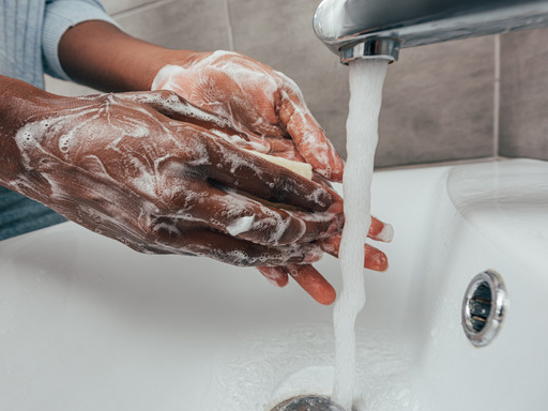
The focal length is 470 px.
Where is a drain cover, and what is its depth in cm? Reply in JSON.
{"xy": [484, 307], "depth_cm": 17.7}
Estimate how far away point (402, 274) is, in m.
0.260
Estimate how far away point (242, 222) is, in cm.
19.3
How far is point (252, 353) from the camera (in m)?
0.250
